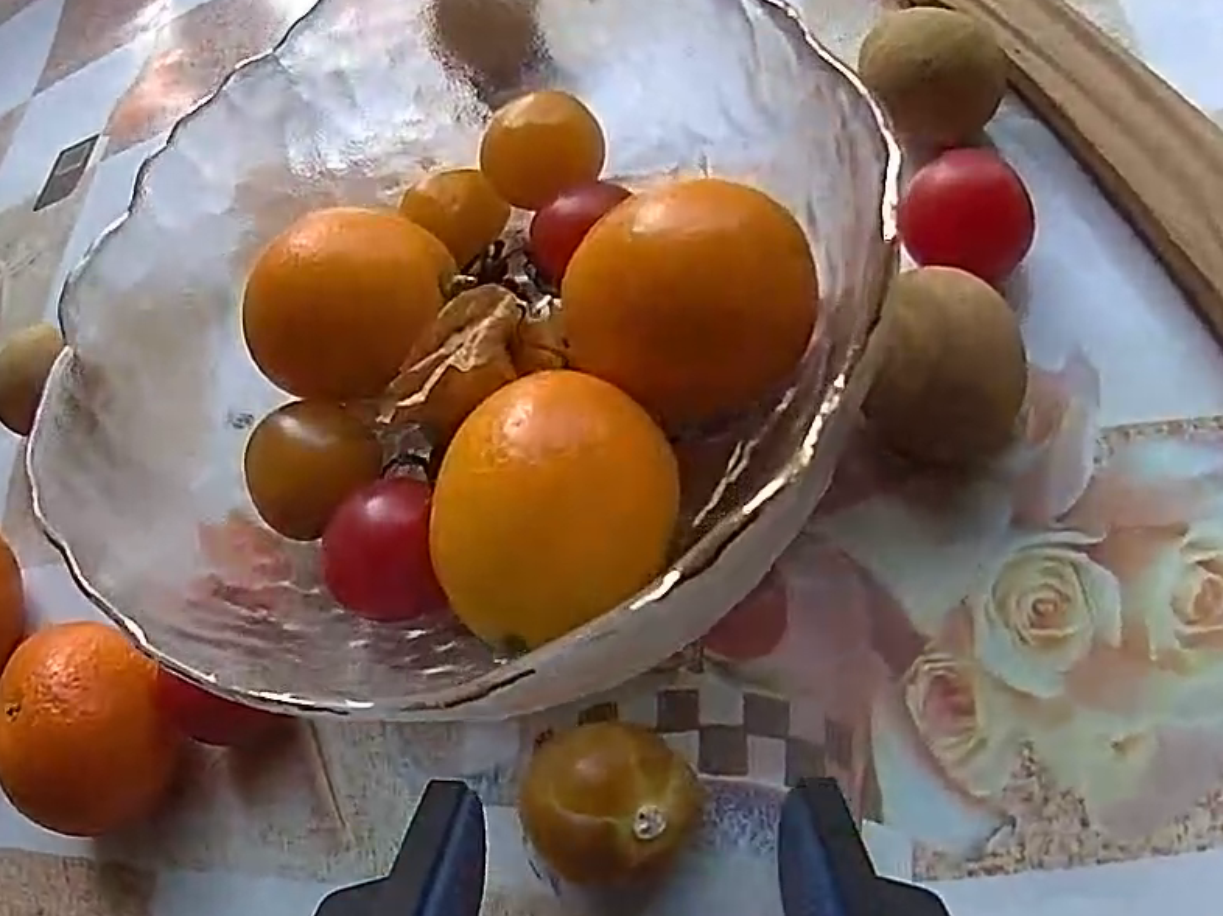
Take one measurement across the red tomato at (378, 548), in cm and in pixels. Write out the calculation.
Actual size ≈ 2.0 cm
Edges: (371, 485), (387, 619)
Apparent size = √((387 - 371)² + (619 - 485)²) = 135 px
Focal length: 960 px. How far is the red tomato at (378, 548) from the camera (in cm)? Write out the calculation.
Distance from the camera = focal length × actual size / apparent size = 960 × 2.0 / 135 = 14.2 cm
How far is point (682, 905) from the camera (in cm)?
12.9
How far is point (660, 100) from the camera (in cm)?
15.1
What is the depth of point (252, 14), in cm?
23.0
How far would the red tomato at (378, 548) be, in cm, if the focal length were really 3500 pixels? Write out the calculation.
Distance from the camera = focal length × actual size / apparent size = 3500 × 2.0 / 135 = 51.9 cm
